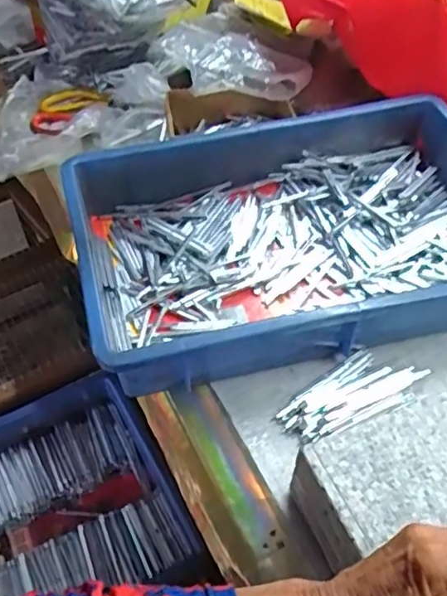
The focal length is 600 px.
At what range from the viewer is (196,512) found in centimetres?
51.4

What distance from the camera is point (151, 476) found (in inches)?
29.04

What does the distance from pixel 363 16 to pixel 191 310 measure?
43.7 cm

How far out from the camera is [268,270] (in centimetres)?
62.9

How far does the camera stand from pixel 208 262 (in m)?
0.627

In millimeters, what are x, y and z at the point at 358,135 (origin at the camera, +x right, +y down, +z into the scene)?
(159, -190, 731)

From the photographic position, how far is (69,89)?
0.968m

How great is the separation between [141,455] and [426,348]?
0.387 m

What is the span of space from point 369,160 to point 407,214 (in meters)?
0.097

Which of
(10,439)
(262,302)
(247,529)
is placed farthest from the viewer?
(10,439)

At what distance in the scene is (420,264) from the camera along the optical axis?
61.0 centimetres

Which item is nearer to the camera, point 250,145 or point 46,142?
point 250,145

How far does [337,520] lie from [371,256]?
1.016 feet

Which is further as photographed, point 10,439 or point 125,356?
point 10,439

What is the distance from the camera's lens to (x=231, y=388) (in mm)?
541

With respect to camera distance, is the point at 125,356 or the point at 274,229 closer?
the point at 125,356

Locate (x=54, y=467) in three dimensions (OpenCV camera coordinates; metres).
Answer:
(-0.220, 0.220, 0.759)

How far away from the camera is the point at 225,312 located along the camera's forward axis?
1.962 ft

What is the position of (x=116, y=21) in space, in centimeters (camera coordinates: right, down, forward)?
(-15.3, -39.1, 87.8)

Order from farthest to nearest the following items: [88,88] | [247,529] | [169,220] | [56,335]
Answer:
1. [56,335]
2. [88,88]
3. [169,220]
4. [247,529]

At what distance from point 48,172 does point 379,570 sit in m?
0.666

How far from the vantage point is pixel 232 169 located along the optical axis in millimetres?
712

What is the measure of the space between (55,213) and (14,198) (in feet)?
1.256
